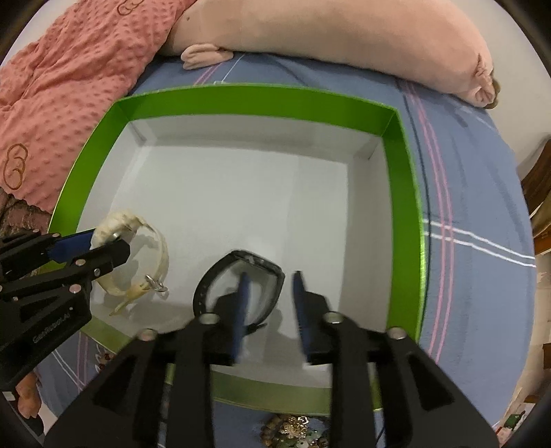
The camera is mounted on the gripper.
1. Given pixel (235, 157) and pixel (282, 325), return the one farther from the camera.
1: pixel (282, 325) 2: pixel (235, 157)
2
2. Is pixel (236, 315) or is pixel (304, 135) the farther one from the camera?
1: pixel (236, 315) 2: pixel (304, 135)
2
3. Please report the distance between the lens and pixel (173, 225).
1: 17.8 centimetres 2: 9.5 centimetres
1
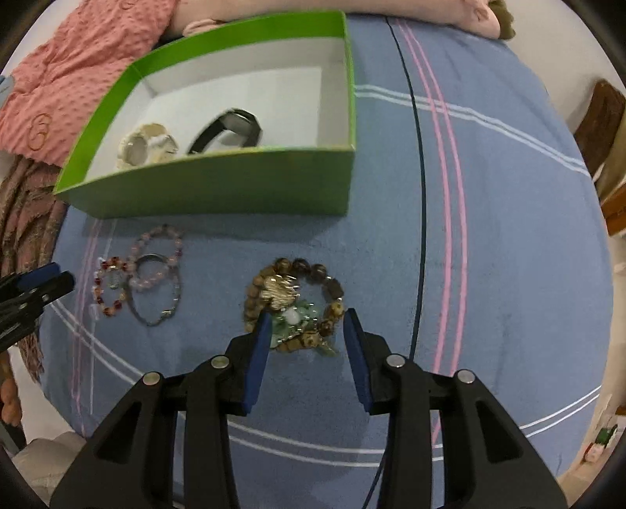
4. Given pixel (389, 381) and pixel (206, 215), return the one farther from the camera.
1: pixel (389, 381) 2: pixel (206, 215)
2
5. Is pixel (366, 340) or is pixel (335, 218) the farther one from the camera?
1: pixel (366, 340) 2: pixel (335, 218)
2
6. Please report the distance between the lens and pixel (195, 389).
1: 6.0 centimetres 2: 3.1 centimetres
1
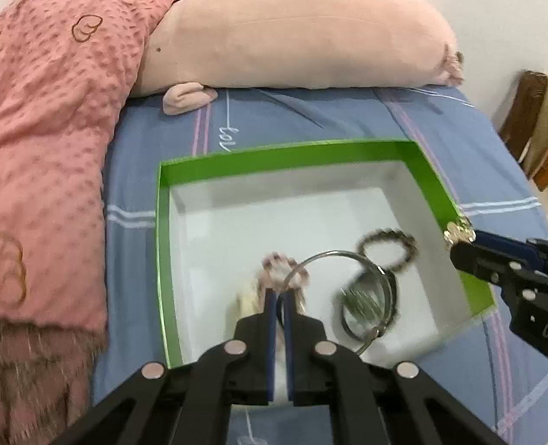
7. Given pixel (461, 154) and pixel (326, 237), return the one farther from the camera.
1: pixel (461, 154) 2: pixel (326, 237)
1
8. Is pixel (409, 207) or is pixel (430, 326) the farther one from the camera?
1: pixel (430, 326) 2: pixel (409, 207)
2
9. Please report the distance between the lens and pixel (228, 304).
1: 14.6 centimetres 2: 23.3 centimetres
2
